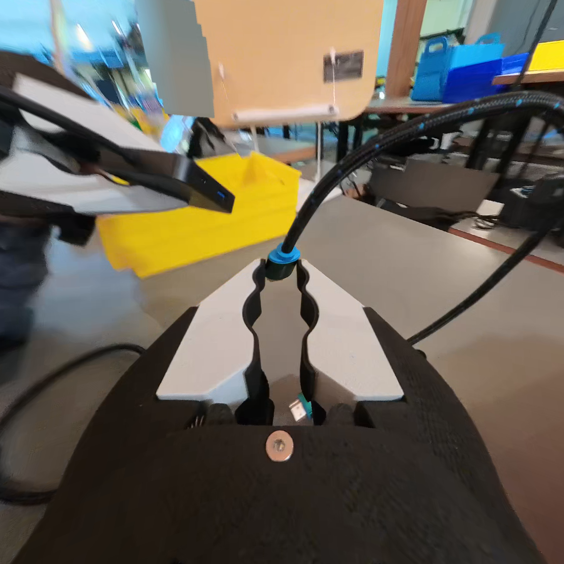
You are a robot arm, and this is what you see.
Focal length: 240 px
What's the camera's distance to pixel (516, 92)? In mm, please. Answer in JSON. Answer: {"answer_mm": 74}
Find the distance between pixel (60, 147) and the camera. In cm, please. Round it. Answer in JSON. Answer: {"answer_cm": 15}
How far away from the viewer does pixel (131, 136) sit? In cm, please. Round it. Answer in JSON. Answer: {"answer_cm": 14}
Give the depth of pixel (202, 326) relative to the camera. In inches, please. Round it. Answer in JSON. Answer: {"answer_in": 3}
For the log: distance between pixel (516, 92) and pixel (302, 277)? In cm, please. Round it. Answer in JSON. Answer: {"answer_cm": 10}
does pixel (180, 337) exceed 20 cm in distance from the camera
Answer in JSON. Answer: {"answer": false}
